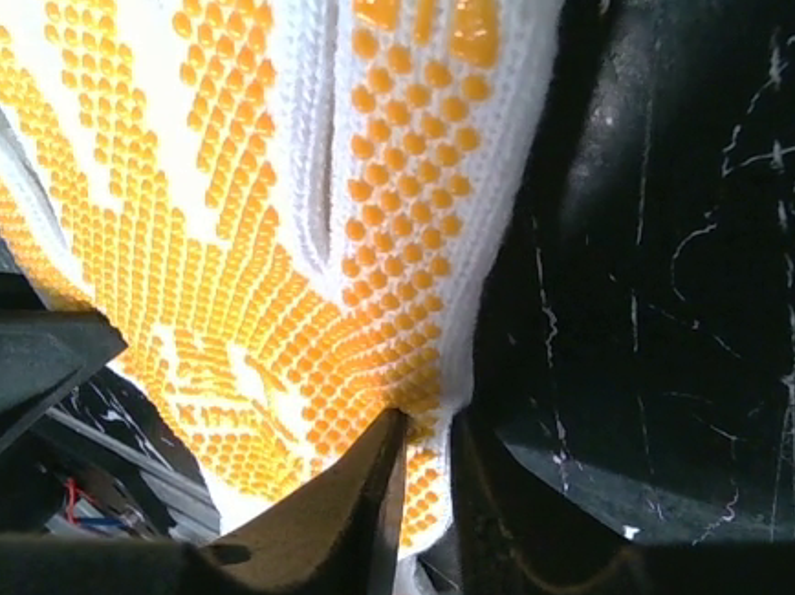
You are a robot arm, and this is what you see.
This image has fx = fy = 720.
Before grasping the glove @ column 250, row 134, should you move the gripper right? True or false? false
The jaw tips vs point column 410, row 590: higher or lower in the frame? higher
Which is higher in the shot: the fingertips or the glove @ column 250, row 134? the glove @ column 250, row 134
